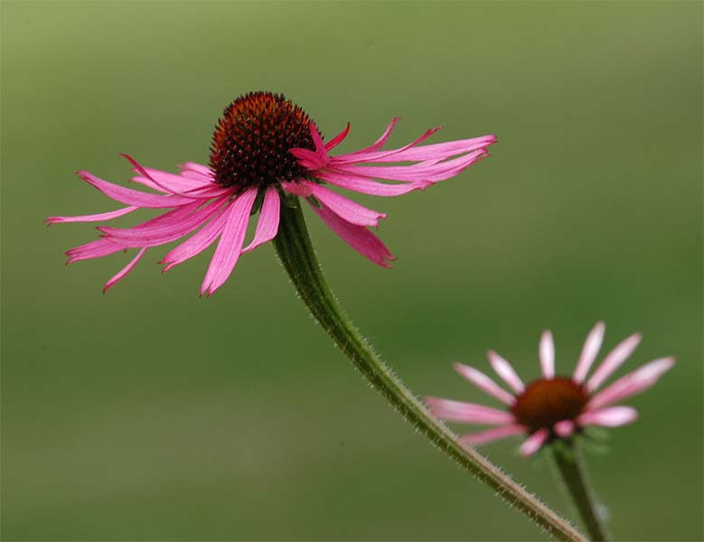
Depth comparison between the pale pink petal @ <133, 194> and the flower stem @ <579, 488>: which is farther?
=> The flower stem
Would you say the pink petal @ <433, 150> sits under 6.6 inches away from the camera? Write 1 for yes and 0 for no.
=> 0
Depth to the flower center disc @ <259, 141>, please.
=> Approximately 12.2 inches
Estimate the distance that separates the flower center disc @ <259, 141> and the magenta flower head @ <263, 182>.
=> Approximately 0.5 inches
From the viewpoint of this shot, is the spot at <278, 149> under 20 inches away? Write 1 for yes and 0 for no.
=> 1
